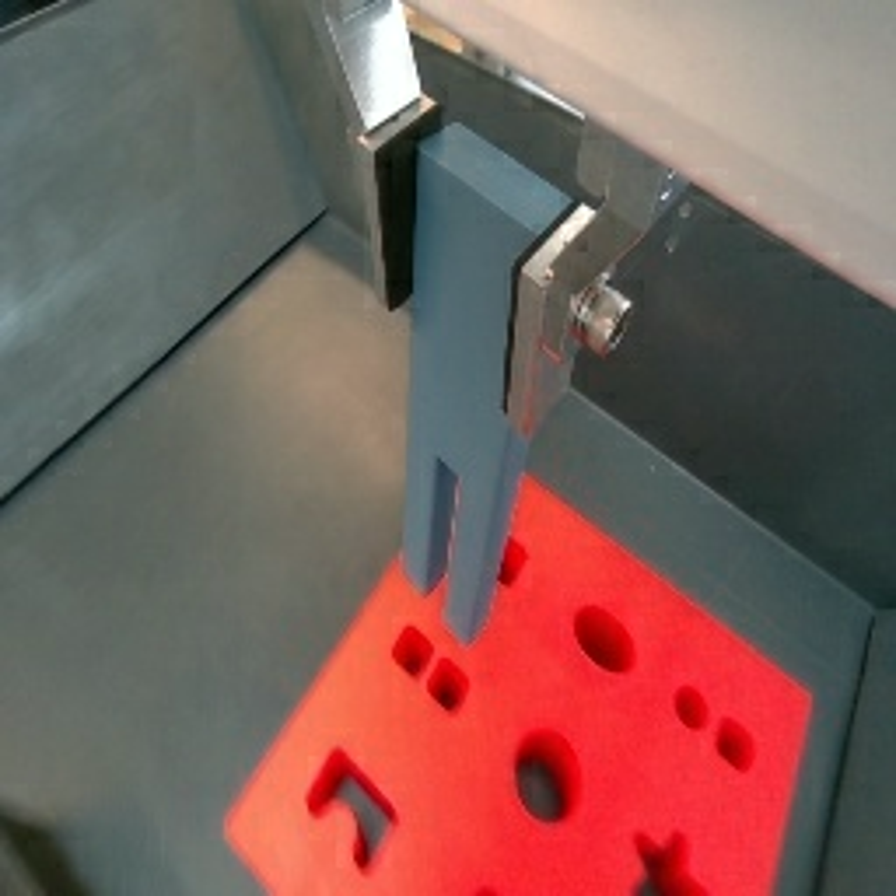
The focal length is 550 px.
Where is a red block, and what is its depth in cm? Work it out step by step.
Location: (666, 747)
Endpoints: (313, 687), (803, 687)
Size in the image = 803 - 313 = 490 px
Actual size ≈ 27.5 cm
Distance from the camera = focal length × actual size / size in the image = 550 × 27.5 / 490 = 30.9 cm
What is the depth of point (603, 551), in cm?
34.1
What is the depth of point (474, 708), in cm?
29.6
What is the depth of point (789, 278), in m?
0.342
